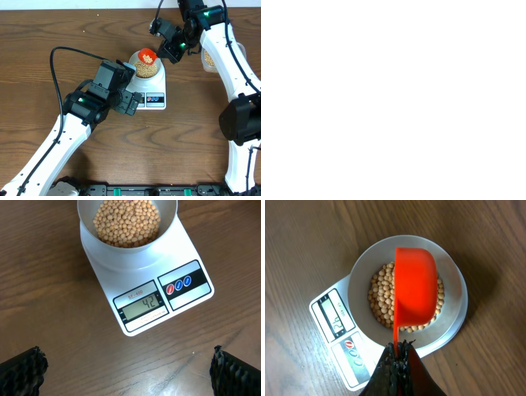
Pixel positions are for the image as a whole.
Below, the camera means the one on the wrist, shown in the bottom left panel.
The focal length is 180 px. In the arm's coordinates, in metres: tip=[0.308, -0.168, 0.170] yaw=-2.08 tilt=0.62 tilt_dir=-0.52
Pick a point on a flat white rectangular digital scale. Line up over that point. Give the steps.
Flat white rectangular digital scale: pixel (104, 264)
Where the gripper would land: (126, 338)
Error right in the image ≈ -0.034 m
Error up in the image ≈ 0.102 m
Image right, in the arm's axes = (cos(yaw), sin(yaw)) = (cos(-2.08), sin(-2.08)) = (-0.487, -0.873)
Image up, in the arm's axes = (-sin(yaw), cos(yaw)) = (0.873, -0.487)
Move = error right × image right + error up × image up = -0.034 × (-0.487, -0.873) + 0.102 × (0.873, -0.487) = (0.106, -0.020) m
Goal = tip + move = (0.308, -0.168) + (0.106, -0.020) = (0.414, -0.188) m
Distance to move = √(0.106² + (-0.020)²) = 0.108 m
Lined up before the move (within 0.02 m)? 0.108 ≥ 0.02, so no
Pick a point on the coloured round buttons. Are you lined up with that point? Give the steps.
Coloured round buttons: pixel (179, 284)
Where the gripper would land: (126, 338)
Error right in the image ≈ 0.076 m
Error up in the image ≈ 0.080 m
Image right, in the arm's axes = (cos(yaw), sin(yaw)) = (cos(-2.08), sin(-2.08)) = (-0.487, -0.873)
Image up, in the arm's axes = (-sin(yaw), cos(yaw)) = (0.873, -0.487)
Move = error right × image right + error up × image up = 0.076 × (-0.487, -0.873) + 0.080 × (0.873, -0.487) = (0.033, -0.105) m
Goal = tip + move = (0.308, -0.168) + (0.033, -0.105) = (0.341, -0.273) m
Distance to move = √(0.033² + (-0.105)²) = 0.110 m
Lined up (within 0.02 m)? 0.110 ≥ 0.02, so no
